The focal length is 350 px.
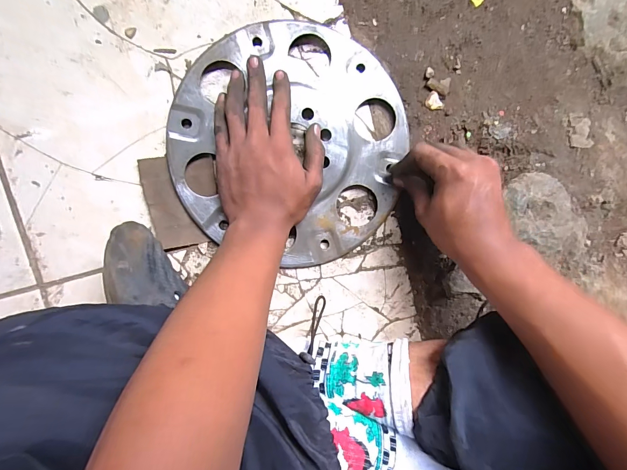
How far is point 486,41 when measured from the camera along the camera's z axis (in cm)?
40.8

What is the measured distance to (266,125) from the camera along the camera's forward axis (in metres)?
0.35

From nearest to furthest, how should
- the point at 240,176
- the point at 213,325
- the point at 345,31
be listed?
the point at 213,325
the point at 240,176
the point at 345,31

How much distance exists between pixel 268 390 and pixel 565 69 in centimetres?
48.7

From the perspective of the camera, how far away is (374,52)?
1.291ft

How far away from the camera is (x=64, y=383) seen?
0.22m

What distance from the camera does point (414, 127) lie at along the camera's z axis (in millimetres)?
408

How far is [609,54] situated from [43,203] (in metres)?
0.67

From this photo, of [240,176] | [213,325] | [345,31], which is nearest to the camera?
[213,325]

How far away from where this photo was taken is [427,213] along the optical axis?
0.34 meters

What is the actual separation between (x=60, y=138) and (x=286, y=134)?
0.794ft

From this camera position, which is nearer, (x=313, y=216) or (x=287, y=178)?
(x=287, y=178)

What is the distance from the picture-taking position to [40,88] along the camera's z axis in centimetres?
35.8

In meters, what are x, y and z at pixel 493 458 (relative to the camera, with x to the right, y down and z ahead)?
(0.142, 0.177, 0.276)

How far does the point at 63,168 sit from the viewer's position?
371 mm

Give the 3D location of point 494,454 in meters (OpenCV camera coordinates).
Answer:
(0.143, 0.173, 0.275)

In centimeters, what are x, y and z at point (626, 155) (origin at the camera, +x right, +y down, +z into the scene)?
(38.0, -9.7, 42.3)

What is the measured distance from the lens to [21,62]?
35.3 centimetres

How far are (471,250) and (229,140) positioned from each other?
25.4 centimetres

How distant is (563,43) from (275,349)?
0.48m

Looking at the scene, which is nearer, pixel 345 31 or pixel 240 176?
pixel 240 176

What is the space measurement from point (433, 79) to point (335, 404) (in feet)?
1.22

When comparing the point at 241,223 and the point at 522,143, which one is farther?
the point at 522,143
